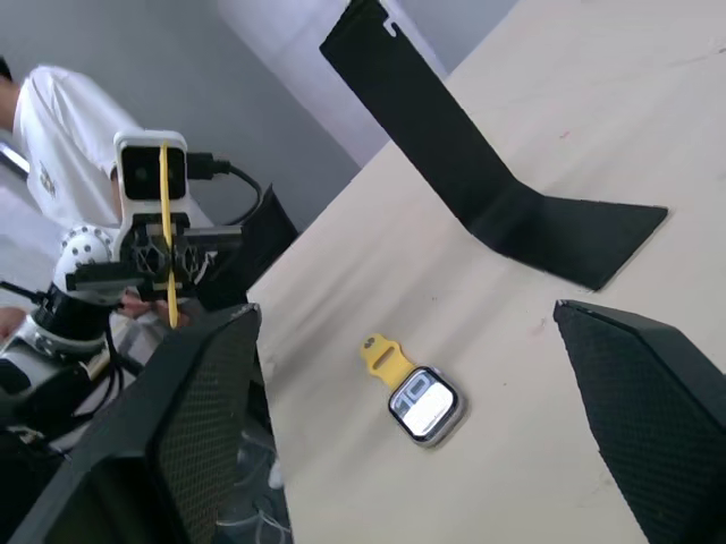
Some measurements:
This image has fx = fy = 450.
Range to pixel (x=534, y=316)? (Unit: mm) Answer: 240
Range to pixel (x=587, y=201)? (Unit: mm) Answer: 272
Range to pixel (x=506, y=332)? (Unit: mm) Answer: 248
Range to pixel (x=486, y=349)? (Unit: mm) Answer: 250
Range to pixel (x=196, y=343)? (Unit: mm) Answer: 73
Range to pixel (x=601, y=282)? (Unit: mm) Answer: 220
